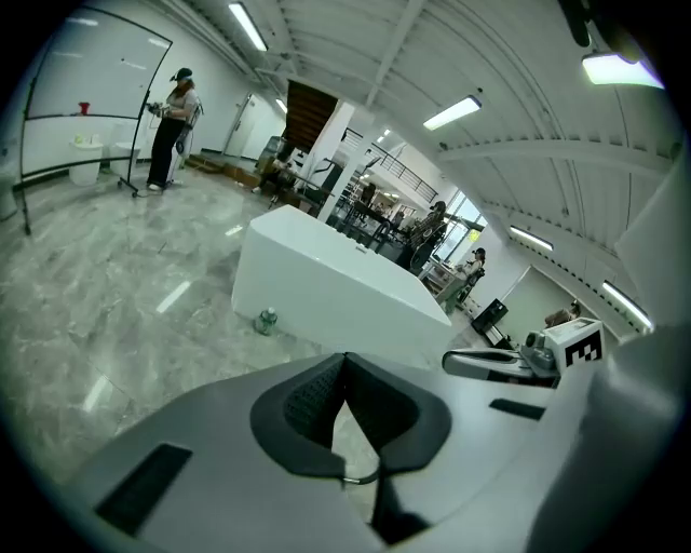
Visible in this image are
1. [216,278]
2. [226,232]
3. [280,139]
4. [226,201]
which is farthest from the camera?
[280,139]

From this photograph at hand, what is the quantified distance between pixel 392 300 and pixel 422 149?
4097 mm

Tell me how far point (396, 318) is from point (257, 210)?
2.697 meters

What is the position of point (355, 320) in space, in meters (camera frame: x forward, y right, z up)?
(1.002, 0.064, -0.279)

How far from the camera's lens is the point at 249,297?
2.879ft

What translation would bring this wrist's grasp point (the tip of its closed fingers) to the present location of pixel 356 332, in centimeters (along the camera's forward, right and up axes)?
(94.5, 6.7, -32.3)

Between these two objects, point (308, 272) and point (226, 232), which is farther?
point (226, 232)

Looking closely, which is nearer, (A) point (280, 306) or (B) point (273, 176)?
(A) point (280, 306)

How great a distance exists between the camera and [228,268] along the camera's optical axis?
1170 mm

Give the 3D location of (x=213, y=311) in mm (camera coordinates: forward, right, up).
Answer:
(827, -806, -219)

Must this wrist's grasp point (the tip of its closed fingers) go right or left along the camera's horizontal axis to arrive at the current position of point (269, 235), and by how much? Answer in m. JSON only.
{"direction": "left", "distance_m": 0.367}

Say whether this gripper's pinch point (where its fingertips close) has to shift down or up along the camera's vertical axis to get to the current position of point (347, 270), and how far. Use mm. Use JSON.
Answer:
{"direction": "up", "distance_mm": 82}

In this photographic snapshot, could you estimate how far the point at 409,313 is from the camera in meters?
1.008

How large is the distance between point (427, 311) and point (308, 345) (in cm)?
85.2

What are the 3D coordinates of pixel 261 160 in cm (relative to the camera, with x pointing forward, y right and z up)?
(361.9, -227.3, 314.3)

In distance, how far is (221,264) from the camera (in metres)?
1.157

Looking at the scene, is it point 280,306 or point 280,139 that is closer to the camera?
point 280,306

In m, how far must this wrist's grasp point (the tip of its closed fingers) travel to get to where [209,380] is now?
0.885

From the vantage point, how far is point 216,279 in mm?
1019

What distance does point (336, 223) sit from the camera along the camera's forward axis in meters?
3.928

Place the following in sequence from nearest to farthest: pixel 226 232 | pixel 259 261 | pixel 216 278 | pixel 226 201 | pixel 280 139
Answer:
pixel 259 261
pixel 216 278
pixel 226 232
pixel 226 201
pixel 280 139

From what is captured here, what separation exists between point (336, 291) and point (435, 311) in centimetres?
83.2

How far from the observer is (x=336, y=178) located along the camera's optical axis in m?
3.725

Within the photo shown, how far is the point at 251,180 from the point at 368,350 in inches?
161.40

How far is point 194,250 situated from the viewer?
108.5cm

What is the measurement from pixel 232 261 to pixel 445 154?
4457 millimetres

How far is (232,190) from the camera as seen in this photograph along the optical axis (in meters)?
2.576
